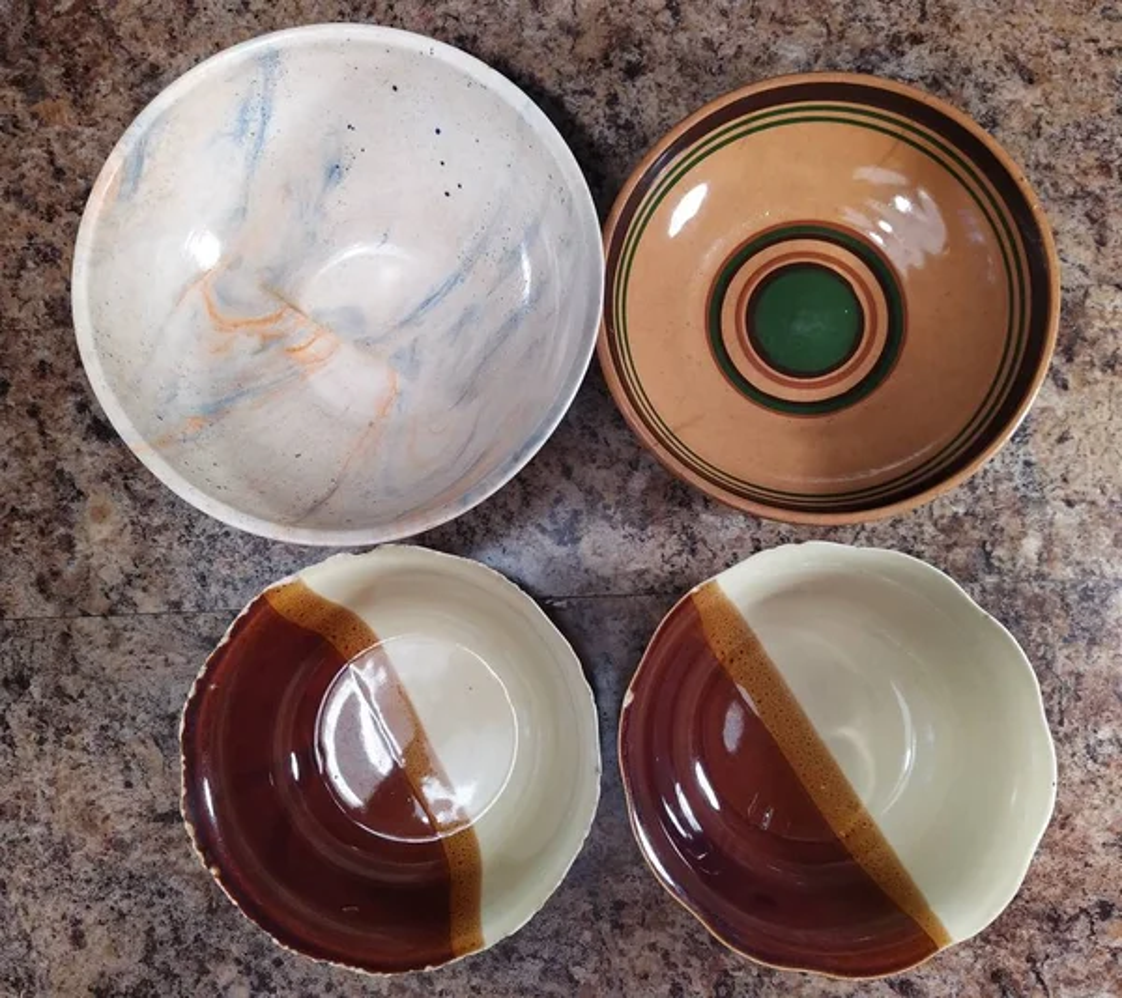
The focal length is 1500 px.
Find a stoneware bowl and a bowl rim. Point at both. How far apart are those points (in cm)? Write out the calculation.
Stoneware bowl: pixel (339, 283), depth ≈ 56.1 cm
Bowl rim: pixel (210, 498), depth ≈ 51.3 cm
Difference across the image ≈ 8.8 cm
Depth difference = 56.1 - 51.3 = 4.8 cm
Distance = sqrt(difference across the image^2 + depth difference^2) = sqrt(8.8^2 + 4.8^2) = 10.0 cm
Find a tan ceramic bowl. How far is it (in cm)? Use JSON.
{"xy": [825, 298], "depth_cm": 55.5}
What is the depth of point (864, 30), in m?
0.573
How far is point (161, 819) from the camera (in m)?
0.590
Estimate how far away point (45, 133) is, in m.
0.591
